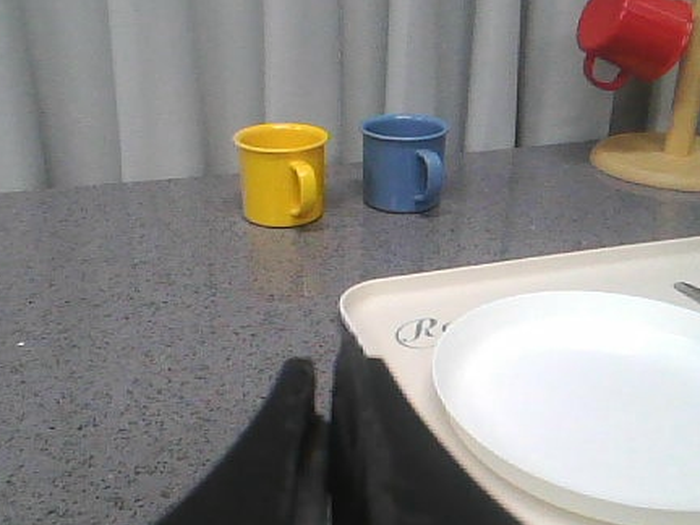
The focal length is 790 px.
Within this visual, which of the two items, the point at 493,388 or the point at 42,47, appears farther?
the point at 42,47

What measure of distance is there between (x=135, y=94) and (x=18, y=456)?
41.8cm

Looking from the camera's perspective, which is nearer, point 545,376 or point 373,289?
point 545,376

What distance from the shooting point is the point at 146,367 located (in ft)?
1.490

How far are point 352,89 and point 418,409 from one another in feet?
1.492

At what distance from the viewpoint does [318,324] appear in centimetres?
49.8

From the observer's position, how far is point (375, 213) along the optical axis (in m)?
0.676

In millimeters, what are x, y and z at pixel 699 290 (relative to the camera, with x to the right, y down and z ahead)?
(231, 18, 533)

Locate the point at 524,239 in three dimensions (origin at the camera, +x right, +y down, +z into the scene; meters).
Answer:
(0.136, -0.019, 0.623)

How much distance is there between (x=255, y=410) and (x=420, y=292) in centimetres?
16.0

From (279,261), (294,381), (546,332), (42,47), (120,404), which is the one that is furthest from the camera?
(42,47)

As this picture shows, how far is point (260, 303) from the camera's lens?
20.66 inches

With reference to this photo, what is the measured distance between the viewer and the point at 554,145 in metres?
0.859

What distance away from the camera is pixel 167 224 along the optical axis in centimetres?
65.3

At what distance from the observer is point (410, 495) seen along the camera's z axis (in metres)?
0.082

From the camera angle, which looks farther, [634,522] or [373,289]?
[373,289]

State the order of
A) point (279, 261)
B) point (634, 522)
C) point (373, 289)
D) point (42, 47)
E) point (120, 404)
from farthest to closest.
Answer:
point (42, 47) → point (279, 261) → point (373, 289) → point (120, 404) → point (634, 522)

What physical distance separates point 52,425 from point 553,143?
2.060 feet

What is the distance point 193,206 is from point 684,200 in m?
0.429

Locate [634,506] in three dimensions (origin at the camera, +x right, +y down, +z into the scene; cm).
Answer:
(11.4, 9.8, 32.6)

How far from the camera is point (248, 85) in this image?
759 mm

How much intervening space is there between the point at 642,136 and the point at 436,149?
1.012 ft

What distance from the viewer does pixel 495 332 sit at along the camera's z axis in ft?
1.524
